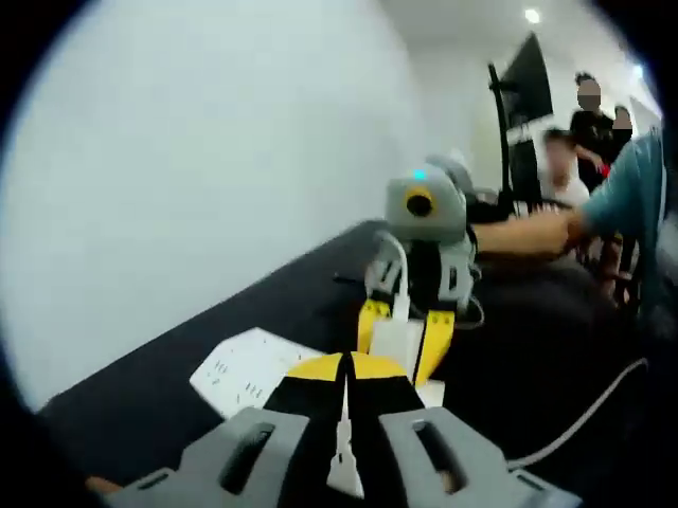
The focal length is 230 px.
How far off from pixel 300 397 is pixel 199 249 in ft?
1.211

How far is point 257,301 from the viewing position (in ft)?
1.078

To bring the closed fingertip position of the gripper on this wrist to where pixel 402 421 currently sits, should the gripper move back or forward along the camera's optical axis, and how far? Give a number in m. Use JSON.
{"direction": "back", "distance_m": 0.074}

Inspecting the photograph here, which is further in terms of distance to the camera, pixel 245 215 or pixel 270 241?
pixel 270 241

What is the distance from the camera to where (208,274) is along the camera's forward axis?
35.9 cm

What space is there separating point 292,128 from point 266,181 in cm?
17.7

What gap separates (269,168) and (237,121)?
140 millimetres

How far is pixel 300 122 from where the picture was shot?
527mm

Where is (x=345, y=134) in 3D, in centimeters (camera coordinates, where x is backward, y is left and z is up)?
(-72.9, -0.5, 43.6)

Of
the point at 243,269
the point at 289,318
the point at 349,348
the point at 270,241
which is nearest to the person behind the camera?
the point at 349,348

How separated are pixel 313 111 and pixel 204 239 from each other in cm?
48.4

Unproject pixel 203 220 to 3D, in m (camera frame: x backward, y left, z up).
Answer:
(-0.339, 0.252, 0.061)

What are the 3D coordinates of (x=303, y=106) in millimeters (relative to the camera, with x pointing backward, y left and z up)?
(-524, 116, 422)

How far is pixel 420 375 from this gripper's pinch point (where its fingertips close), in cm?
7.6

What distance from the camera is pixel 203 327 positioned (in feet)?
0.841

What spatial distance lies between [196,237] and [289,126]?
36.4 centimetres

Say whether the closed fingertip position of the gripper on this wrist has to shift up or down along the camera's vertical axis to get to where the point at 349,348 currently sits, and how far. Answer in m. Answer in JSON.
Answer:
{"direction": "down", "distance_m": 0.050}

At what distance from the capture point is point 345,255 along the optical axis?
50.6 centimetres

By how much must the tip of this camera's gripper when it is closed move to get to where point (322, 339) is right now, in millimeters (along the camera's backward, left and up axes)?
(-118, 23, -46)

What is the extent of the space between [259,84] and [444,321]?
1.860 ft

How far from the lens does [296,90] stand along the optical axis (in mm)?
483

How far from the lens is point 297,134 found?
0.528m

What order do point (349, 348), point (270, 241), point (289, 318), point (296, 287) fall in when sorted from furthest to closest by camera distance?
point (270, 241) > point (296, 287) > point (289, 318) > point (349, 348)

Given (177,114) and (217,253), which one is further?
(217,253)

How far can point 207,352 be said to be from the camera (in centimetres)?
20.9

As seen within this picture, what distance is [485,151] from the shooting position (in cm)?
168.4

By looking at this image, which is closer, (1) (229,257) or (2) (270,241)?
(1) (229,257)
